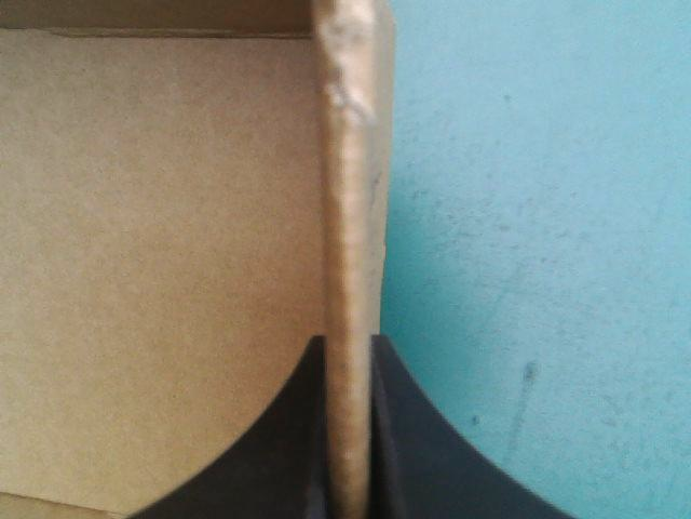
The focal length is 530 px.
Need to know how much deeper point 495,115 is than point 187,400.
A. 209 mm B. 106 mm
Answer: B.
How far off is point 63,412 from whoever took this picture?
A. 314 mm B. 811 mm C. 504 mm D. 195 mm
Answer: D.
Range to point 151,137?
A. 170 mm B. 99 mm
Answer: A.
